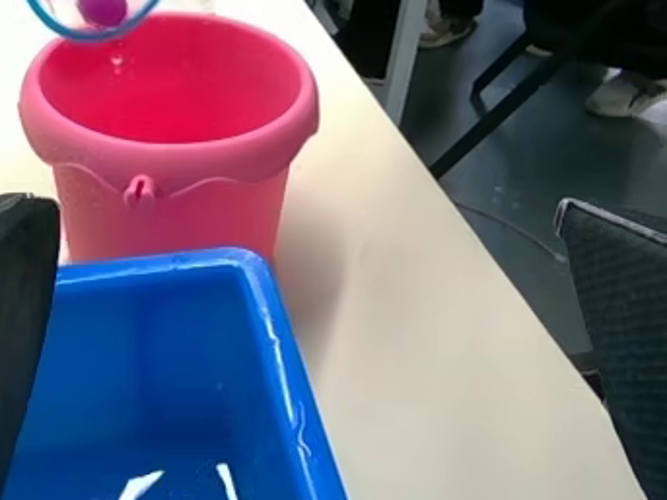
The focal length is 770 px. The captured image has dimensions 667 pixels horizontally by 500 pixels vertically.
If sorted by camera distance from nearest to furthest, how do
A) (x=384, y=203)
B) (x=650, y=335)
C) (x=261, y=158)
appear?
(x=650, y=335)
(x=261, y=158)
(x=384, y=203)

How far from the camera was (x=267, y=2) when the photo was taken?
1.989 feet

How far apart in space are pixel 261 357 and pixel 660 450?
5.21 inches

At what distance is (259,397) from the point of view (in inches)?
8.06

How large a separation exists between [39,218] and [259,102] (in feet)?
0.772

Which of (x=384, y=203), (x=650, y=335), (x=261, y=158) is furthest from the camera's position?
(x=384, y=203)

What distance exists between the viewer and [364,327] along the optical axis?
0.334 m

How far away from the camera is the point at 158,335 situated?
0.218m

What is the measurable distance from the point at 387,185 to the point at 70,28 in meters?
0.192

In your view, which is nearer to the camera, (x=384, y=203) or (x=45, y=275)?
(x=45, y=275)

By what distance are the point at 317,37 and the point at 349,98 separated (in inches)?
3.57

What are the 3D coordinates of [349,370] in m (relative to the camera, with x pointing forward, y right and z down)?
(0.314, 0.006, 0.048)

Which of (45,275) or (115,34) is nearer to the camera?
(45,275)

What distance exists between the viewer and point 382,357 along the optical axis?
0.323 metres

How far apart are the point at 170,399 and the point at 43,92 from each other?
0.408 ft

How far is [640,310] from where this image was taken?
8.3 centimetres

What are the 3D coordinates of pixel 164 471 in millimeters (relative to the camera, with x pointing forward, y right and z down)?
(235, -52, 67)

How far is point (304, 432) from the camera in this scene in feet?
0.603

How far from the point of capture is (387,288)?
353 mm

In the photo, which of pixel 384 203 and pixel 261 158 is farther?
pixel 384 203

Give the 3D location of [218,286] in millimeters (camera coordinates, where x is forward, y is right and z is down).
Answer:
(216, -33, 10)

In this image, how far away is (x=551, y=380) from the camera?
0.324m

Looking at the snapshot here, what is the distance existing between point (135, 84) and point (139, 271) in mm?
137
